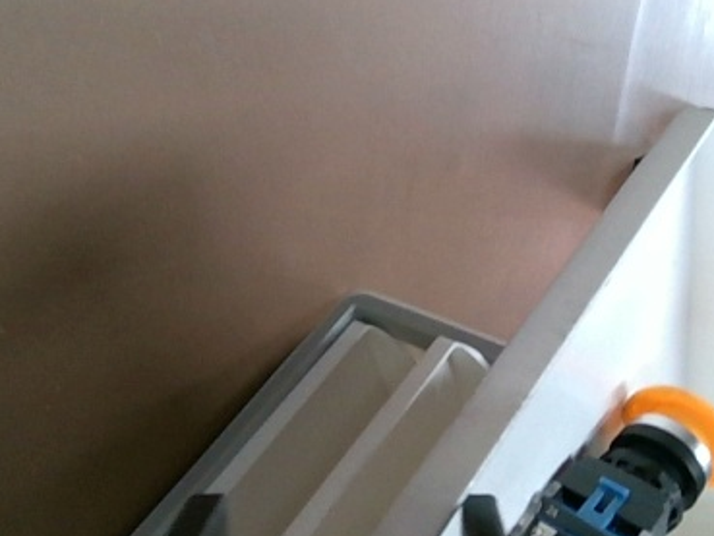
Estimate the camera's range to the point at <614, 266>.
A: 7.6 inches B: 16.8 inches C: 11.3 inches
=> A
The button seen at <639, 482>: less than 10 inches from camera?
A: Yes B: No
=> A
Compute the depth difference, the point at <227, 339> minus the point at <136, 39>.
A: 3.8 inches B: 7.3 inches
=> A
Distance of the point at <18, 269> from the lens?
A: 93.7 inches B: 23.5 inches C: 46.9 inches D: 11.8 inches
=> D
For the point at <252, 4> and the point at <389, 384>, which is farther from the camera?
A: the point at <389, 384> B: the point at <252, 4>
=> A
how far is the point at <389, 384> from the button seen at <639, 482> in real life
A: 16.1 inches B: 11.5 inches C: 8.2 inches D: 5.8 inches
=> C
